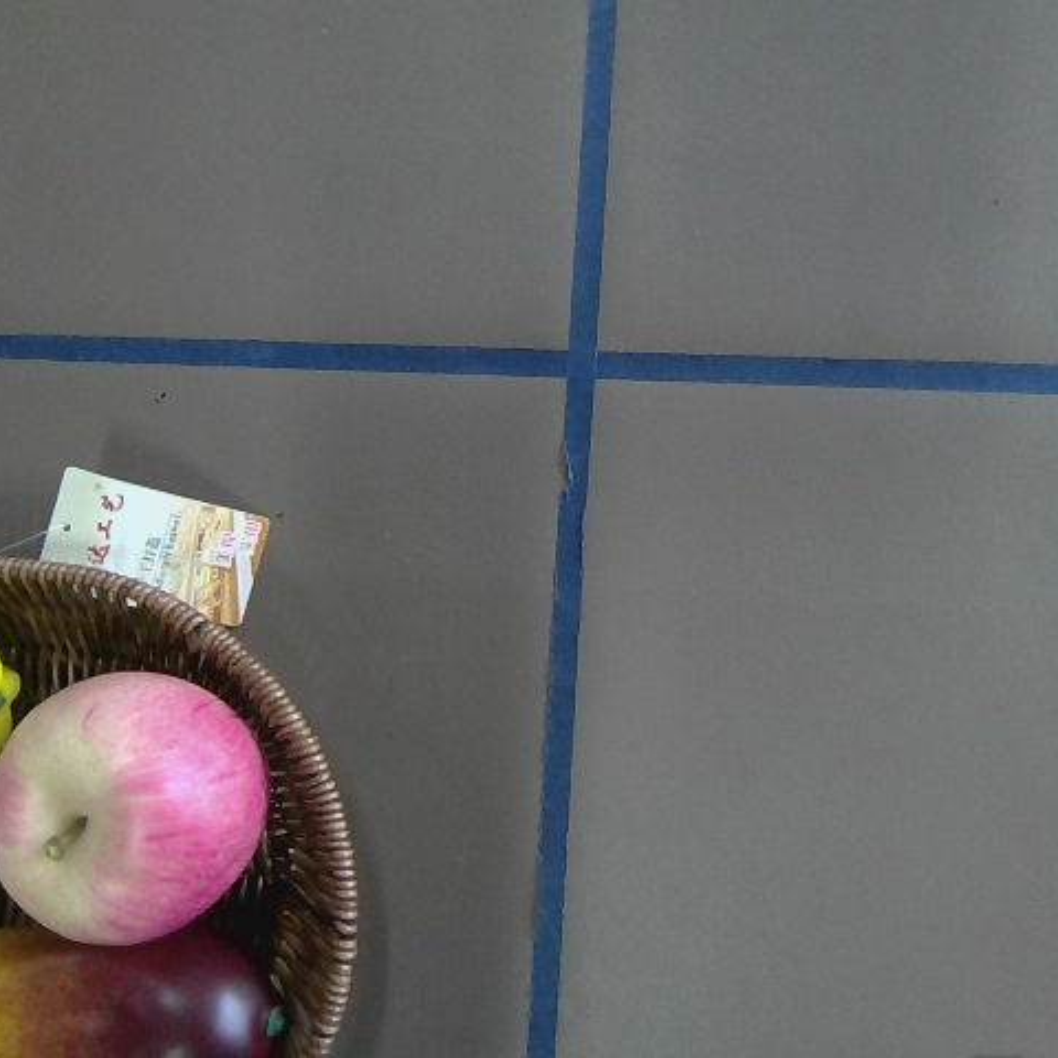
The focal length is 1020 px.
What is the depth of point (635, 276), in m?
0.36
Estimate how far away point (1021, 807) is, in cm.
34.5
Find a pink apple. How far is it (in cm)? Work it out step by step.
Position in the image: (126, 787)
Endpoints: (124, 673), (124, 942)
Apparent size = 942 − 673 = 269 px
Actual size ≈ 8.0 cm
Depth = focal length × actual size / apparent size = 1020 × 8.0 / 269 = 30.3 cm
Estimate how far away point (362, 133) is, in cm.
37.8
